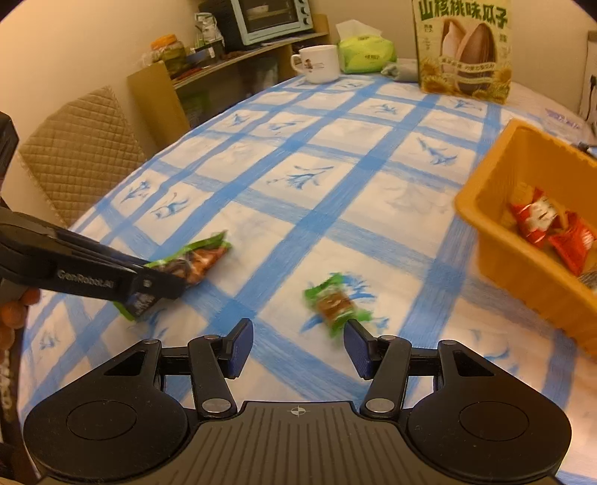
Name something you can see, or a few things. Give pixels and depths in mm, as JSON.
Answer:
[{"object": "small green candy", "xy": [336, 304], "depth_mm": 180}]

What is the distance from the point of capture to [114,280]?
12.2 centimetres

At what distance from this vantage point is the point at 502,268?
6.11 inches

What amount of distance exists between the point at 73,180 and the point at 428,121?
108.6 centimetres

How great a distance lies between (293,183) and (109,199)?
12.87 inches

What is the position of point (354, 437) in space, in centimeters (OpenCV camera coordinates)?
(1.1, 3.6, 4.7)

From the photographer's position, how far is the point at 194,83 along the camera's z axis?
1110 mm

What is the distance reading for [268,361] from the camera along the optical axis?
17.7 centimetres

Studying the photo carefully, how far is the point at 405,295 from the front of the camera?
18.9 centimetres

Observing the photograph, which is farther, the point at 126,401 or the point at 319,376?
the point at 319,376

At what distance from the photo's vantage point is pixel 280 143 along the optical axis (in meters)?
0.37

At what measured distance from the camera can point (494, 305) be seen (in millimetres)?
165

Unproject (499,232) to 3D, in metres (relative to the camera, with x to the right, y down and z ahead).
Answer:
(0.113, -0.014, 0.127)

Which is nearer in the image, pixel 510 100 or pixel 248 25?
pixel 510 100

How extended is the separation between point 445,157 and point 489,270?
0.17 meters

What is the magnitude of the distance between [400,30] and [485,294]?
4.223 feet

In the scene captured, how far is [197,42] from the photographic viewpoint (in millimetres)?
951
